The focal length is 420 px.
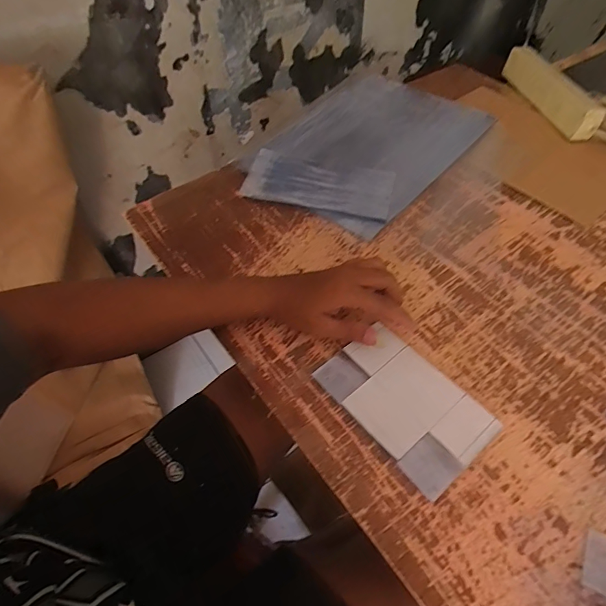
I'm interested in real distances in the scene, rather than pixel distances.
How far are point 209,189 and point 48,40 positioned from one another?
47.7 centimetres

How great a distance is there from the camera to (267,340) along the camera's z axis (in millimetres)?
495

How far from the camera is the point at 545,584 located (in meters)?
0.34

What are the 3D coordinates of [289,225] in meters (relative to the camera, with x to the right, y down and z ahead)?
(-0.019, -0.114, 0.611)

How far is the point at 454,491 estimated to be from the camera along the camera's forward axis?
1.277 feet

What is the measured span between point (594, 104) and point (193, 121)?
828 millimetres

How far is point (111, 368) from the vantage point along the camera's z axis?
4.012 feet

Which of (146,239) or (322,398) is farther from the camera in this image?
(146,239)

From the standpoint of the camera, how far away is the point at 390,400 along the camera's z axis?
440 millimetres

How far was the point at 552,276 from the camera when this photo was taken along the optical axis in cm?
54.8

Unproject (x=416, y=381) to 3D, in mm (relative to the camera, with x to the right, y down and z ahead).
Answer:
(122, 85, 449)

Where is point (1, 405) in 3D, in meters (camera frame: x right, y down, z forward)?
(-0.244, 0.083, 0.337)

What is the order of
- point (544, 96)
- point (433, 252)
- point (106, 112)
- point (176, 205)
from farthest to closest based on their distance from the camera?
point (106, 112), point (544, 96), point (176, 205), point (433, 252)

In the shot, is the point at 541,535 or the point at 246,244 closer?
the point at 541,535

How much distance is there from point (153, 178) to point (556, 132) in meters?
0.90

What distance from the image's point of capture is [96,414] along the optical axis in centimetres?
121.6

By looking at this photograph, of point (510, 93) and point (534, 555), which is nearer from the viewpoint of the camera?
point (534, 555)

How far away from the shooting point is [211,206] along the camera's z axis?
2.081 ft

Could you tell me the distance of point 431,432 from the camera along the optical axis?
1.367 feet

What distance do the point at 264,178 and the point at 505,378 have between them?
0.43 metres

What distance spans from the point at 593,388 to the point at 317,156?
50.7 cm

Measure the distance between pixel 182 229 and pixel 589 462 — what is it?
1.864 ft

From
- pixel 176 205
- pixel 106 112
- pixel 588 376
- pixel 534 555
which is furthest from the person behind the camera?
pixel 106 112
